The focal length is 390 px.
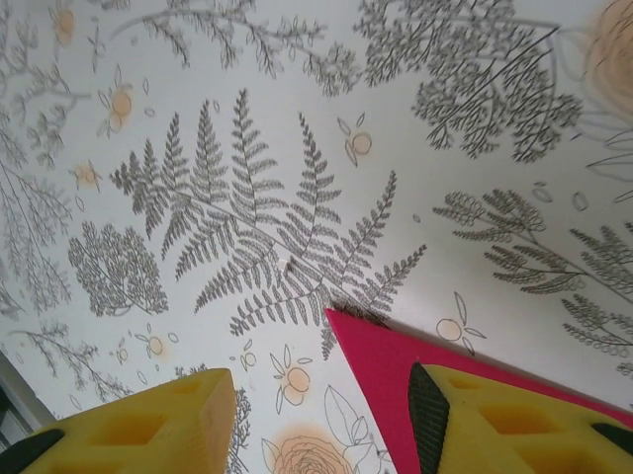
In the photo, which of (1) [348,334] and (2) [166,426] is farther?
(1) [348,334]

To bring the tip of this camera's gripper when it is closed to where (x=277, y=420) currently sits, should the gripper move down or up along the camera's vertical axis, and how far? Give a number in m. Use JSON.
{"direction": "down", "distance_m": 0.046}

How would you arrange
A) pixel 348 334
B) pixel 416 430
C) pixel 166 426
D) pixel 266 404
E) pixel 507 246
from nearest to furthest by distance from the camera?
1. pixel 166 426
2. pixel 416 430
3. pixel 507 246
4. pixel 348 334
5. pixel 266 404

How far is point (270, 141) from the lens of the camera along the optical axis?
157mm

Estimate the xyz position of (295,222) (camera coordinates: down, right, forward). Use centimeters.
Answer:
(-0.6, -1.0, 15.6)

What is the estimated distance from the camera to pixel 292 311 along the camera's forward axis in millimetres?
161

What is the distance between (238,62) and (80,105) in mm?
101

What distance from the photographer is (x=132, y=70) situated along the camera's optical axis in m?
0.18

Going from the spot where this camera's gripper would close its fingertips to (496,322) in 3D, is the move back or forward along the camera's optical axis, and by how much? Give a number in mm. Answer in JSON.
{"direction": "forward", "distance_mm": 36}

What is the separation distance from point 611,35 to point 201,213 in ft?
0.52

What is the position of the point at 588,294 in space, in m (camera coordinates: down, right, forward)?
(0.018, 0.083, 0.117)

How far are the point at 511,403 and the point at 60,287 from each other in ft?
0.79

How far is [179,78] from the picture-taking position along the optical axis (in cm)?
17.2

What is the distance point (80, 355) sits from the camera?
0.22m

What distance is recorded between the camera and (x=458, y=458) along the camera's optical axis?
0.07 meters

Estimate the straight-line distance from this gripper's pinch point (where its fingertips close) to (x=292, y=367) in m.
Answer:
0.07

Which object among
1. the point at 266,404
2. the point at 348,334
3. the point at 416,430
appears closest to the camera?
the point at 416,430

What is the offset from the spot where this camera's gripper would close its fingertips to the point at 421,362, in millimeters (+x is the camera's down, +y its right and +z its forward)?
(9, 35, 44)

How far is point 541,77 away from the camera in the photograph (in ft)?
0.38

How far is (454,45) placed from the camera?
0.411 feet

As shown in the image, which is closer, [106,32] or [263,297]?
[263,297]

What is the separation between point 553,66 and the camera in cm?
11.5

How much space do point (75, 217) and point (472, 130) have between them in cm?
20.5

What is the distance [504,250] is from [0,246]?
0.29 m

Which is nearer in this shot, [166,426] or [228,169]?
[166,426]

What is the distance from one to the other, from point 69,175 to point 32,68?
0.07 metres

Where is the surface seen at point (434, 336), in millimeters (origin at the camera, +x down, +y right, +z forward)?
(36, 41, 138)
